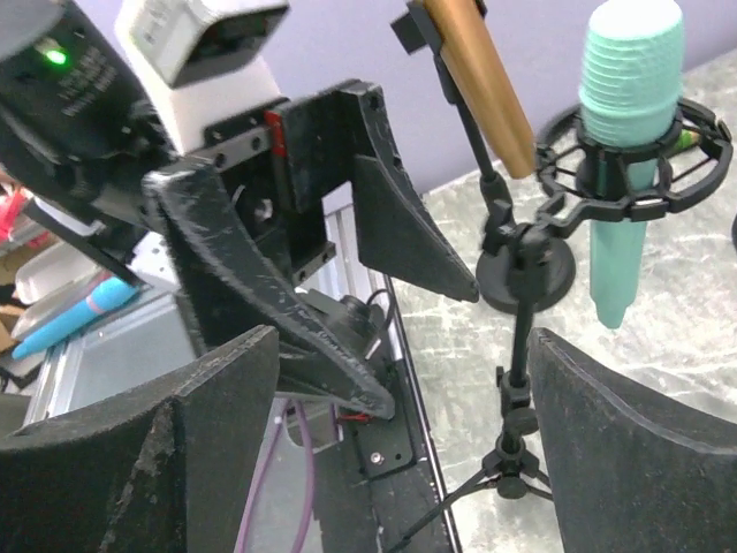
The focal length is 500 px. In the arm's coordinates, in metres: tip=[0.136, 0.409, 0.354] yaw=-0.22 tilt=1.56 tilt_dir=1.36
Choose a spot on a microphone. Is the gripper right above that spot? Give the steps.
Microphone: at (470, 57)
Going straight down, the gripper lands at: (567, 550)
Error right in the picture ≈ 0.023 m, after correcting for the viewing angle (in raw pixels, the point is left of the landing spot)
Error up in the picture ≈ 0.224 m
Picture right, in the arm's axes = (cos(yaw), sin(yaw)) = (cos(-0.22), sin(-0.22)) = (0.976, -0.218)
Picture up, in the arm's axes = (-sin(yaw), cos(yaw)) = (0.218, 0.976)
Move = error right × picture right + error up × picture up = 0.023 × (0.976, -0.218) + 0.224 × (0.218, 0.976) = (0.071, 0.214) m
Target = tip + move = (0.136, 0.409) + (0.071, 0.214) = (0.207, 0.623) m
Length of the move = √(0.071² + 0.214²) = 0.225 m
Lined up (within 0.02 m)? 0.225 ≥ 0.02, so no
